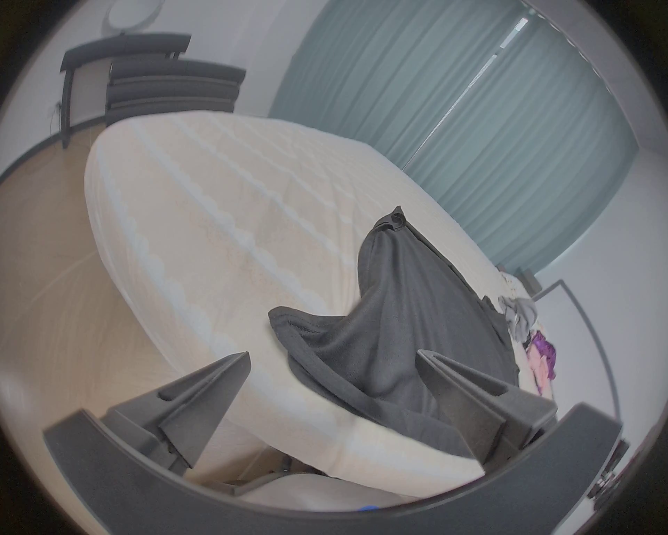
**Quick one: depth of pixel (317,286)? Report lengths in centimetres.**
~16.6 cm

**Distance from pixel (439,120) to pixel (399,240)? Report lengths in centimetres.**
~156.2 cm

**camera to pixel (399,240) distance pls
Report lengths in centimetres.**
~31.0 cm

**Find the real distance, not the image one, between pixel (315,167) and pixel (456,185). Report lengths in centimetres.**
~152.7 cm

